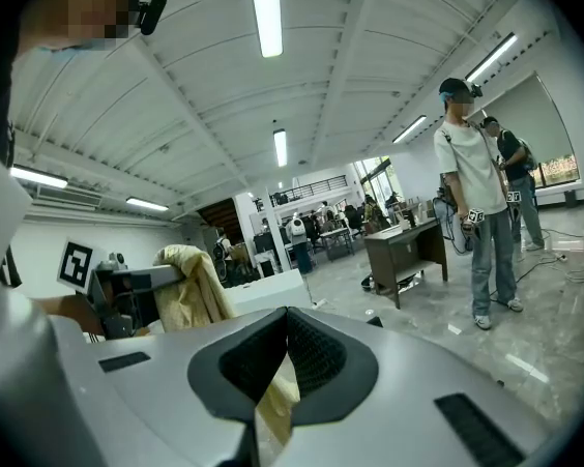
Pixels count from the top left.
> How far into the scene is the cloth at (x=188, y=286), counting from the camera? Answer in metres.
0.18
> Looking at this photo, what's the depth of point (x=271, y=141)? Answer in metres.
2.78
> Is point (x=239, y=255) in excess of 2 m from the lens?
Yes.
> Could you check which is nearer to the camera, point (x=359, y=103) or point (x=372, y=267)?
point (x=372, y=267)
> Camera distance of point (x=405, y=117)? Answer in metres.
2.46
